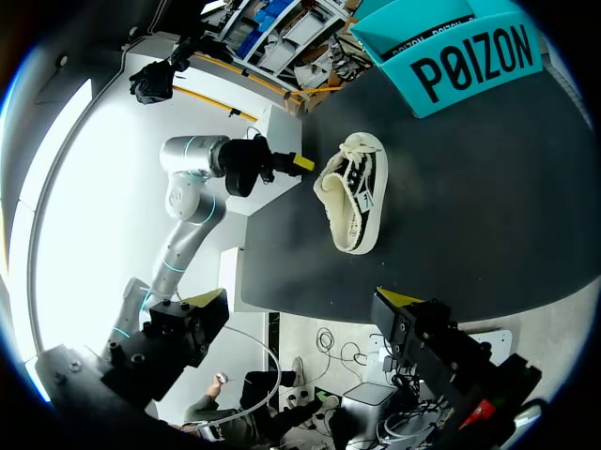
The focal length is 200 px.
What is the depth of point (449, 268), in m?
0.232
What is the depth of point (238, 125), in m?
1.886
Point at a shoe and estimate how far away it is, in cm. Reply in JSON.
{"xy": [349, 187], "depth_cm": 31.8}
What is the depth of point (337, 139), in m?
0.511
